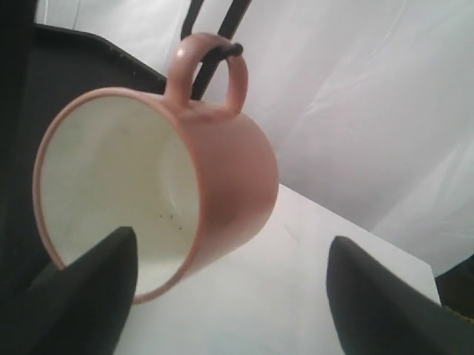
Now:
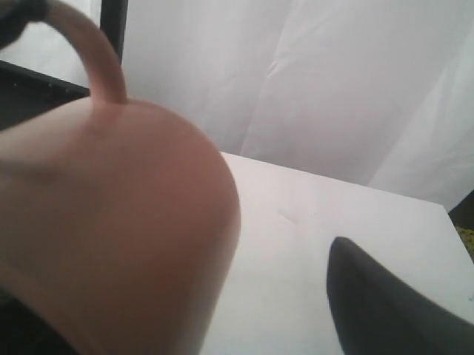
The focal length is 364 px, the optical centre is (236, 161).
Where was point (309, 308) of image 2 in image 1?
[292, 309]
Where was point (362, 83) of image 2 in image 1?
[383, 141]
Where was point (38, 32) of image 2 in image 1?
[127, 32]
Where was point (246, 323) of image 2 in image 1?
[239, 304]
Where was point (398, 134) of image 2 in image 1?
[405, 193]
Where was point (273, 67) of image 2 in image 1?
[311, 108]
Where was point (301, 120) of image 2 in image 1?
[323, 158]
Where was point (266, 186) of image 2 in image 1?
[280, 204]
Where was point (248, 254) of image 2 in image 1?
[253, 252]
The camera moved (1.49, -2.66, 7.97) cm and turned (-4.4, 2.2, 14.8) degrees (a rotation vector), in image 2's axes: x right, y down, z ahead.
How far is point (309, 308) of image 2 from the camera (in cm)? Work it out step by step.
In image 1: (292, 309)
Lens distortion: small
Corrected for the turn = (292, 309) rotated by (4.4, -2.2, -14.8) degrees = (308, 260)
Parallax in y = 260 - 308 = -48 px
Pixels from centre = 260 - 161 = 99 px
Depth = (focal length · move down - pixels from centre · move ahead) / parallax = (364 · (-2.66) - 99 · 7.97) / (-48) = (-968.24 - 789.03) / (-48) = -1757.27 / (-48) = 36.6 cm
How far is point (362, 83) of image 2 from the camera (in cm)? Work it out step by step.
In image 1: (383, 141)
Lens distortion: small
Corrected for the turn = (383, 141) rotated by (4.4, -2.2, -14.8) degrees = (355, 78)
Parallax in x = 355 - 362 = -7 px, too small to triangulate
Depth by eye ≈ 53.4 cm
